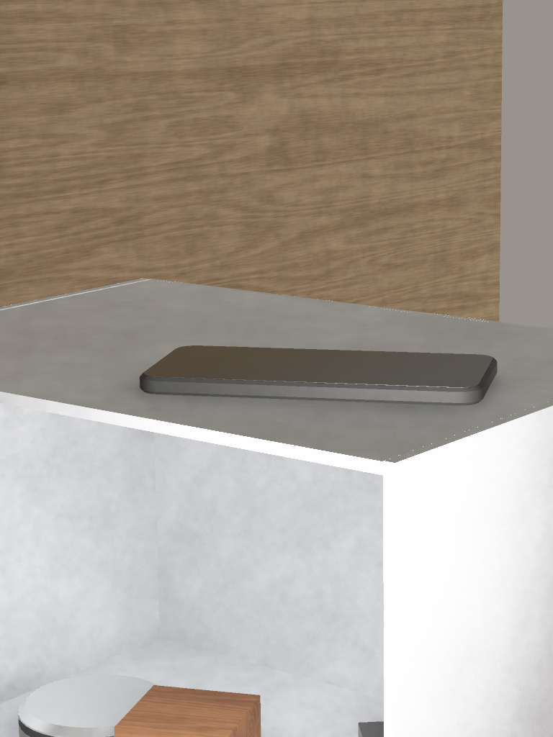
Judging by eye, the phone at x=322, y=375 is 891 millimetres from the camera.
Taking depth into account, the point at x=99, y=532 and the phone at x=322, y=375 are 349 millimetres apart.
Going straight from the point at x=122, y=541 to the point at x=338, y=401 covers 377 millimetres.
The point at x=338, y=401 lies at roughly 874 millimetres from the camera.
Of the pair the point at x=222, y=684 and the point at x=59, y=249, the one farther out is the point at x=59, y=249.
The point at x=122, y=541 appears at a camera distance of 1218 millimetres.
